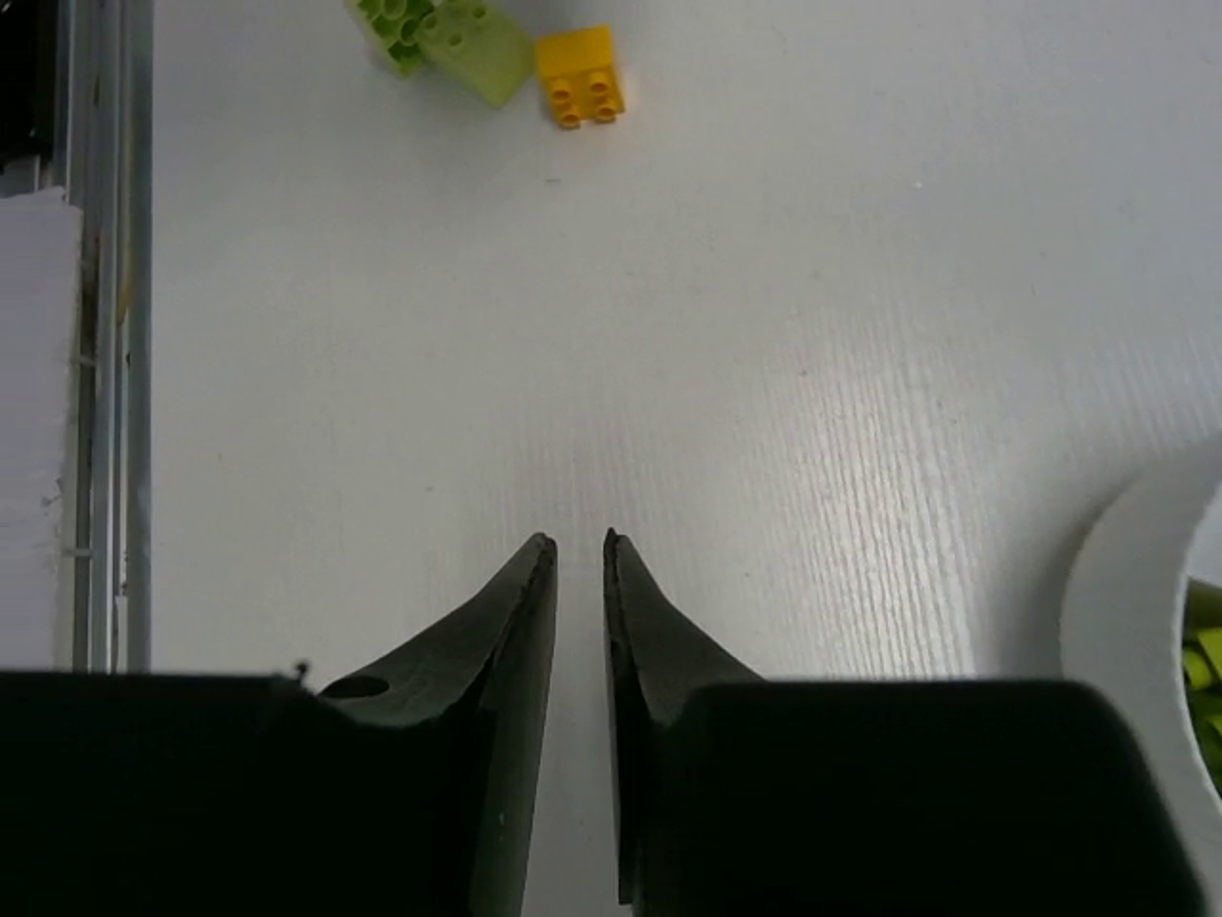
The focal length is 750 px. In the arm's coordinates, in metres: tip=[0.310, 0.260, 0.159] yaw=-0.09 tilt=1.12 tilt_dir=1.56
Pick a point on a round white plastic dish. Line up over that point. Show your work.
Round white plastic dish: at (1121, 619)
Spot straight below the gripper: (653, 596)
Error right in the image: about 0.132 m
Error up in the image: about -0.011 m
Image right, in the arm's axes = (cos(yaw), sin(yaw)) = (cos(-0.09), sin(-0.09)) = (0.996, -0.090)
Image up, in the arm's axes = (-sin(yaw), cos(yaw)) = (0.090, 0.996)
Move = error right * image right + error up * image up = 0.132 * (0.996, -0.090) + (-0.011) * (0.090, 0.996) = (0.130, -0.023) m
New position = tip + move = (0.310, 0.260) + (0.130, -0.023) = (0.440, 0.237) m
Length of the move = sqrt(0.130^2 + (-0.023)^2) = 0.132 m
Lined up already (within 0.02 m)? 0.132 >= 0.02, so no
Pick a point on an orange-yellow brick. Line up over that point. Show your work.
Orange-yellow brick: at (575, 62)
Spot straight below the gripper: (653, 596)
Error right in the image: about -0.027 m
Error up in the image: about 0.211 m
Image right, in the arm's axes = (cos(yaw), sin(yaw)) = (cos(-0.09), sin(-0.09)) = (0.996, -0.090)
Image up, in the arm's axes = (-sin(yaw), cos(yaw)) = (0.090, 0.996)
Move = error right * image right + error up * image up = -0.027 * (0.996, -0.090) + 0.211 * (0.090, 0.996) = (-0.008, 0.213) m
New position = tip + move = (0.310, 0.260) + (-0.008, 0.213) = (0.302, 0.473) m
Length of the move = sqrt((-0.008)^2 + 0.213^2) = 0.213 m
Lined up already (within 0.02 m)? 0.213 >= 0.02, so no
